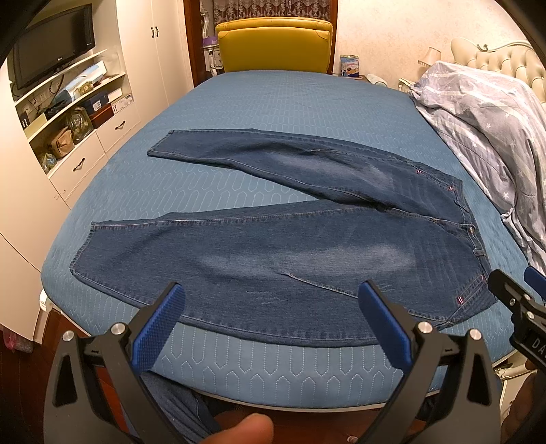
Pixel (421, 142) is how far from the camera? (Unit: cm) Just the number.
60.8
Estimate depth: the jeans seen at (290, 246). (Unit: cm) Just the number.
33.4
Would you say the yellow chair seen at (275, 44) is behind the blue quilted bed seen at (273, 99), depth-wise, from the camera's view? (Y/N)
Y
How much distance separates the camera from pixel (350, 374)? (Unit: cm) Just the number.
21.2
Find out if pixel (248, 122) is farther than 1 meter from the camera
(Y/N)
N
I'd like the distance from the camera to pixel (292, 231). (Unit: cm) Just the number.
35.2
